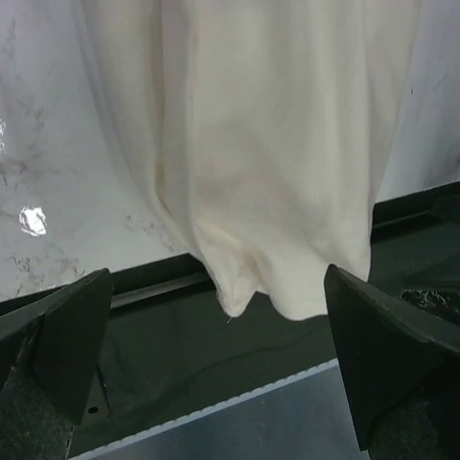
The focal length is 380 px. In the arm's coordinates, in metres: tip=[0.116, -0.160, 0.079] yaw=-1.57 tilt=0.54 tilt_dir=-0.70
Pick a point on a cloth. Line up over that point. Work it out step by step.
Cloth: at (256, 105)
Spot straight below the gripper: (169, 209)
Error right in the picture ≈ 0.053 m
Error up in the picture ≈ 0.053 m
Picture right, in the arm's axes = (cos(yaw), sin(yaw)) = (cos(-1.57), sin(-1.57)) = (0.001, -1.000)
Picture up, in the arm's axes = (-sin(yaw), cos(yaw)) = (1.000, 0.001)
Move = error right * picture right + error up * picture up = 0.053 * (0.001, -1.000) + 0.053 * (1.000, 0.001) = (0.053, -0.053) m
Target = tip + move = (0.116, -0.160) + (0.053, -0.053) = (0.169, -0.213) m
Length of the move = sqrt(0.053^2 + (-0.053)^2) = 0.075 m
Lined up to begin with (within 0.02 m)? 0.075 >= 0.02, so no
